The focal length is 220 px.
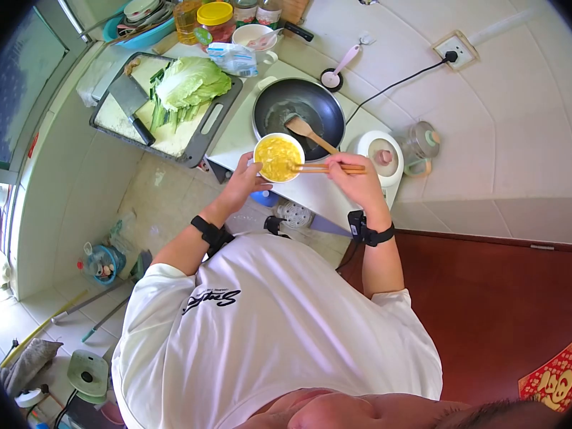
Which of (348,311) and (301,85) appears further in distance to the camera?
(301,85)

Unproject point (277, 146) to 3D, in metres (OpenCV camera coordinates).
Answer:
(-0.021, -0.160, 0.503)

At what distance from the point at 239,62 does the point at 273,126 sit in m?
0.227

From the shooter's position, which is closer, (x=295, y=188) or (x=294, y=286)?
(x=294, y=286)

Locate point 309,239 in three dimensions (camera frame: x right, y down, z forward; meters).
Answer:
(0.154, 0.167, 1.432)

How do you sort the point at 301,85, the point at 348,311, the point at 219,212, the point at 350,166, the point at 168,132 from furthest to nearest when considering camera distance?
the point at 301,85, the point at 168,132, the point at 219,212, the point at 350,166, the point at 348,311

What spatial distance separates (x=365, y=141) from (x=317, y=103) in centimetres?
19.7

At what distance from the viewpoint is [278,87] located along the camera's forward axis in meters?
0.651

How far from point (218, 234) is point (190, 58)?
17.83 inches

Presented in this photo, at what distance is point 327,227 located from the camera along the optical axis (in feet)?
4.607

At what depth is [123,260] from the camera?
3.635 feet

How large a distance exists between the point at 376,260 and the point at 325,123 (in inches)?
18.03

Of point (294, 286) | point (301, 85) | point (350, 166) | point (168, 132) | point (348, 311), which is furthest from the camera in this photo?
point (301, 85)

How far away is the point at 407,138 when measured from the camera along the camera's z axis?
65.0 centimetres

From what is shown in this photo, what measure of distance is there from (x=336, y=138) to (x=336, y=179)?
342mm

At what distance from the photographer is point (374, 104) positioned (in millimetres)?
703

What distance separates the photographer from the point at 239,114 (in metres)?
0.657

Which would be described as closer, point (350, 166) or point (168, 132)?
point (350, 166)

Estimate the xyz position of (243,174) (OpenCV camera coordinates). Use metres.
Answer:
(-0.090, -0.084, 0.449)

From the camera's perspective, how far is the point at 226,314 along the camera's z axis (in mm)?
233

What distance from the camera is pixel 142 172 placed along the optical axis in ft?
3.873

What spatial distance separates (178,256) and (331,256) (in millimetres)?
1211

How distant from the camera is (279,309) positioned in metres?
0.255
